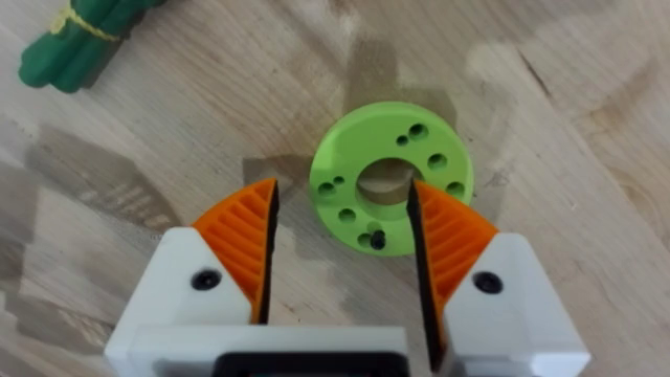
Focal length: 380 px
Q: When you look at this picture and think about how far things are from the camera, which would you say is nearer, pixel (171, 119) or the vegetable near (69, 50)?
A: vegetable near (69, 50)
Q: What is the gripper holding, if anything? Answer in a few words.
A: Nothing
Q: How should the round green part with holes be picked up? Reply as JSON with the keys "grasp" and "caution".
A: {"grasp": "Grip it by opposite sides of its outer rim", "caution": "Keep it level and avoid knocking the small dark piece sticking up near its edge"}
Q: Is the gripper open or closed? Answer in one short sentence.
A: The gripper is open.
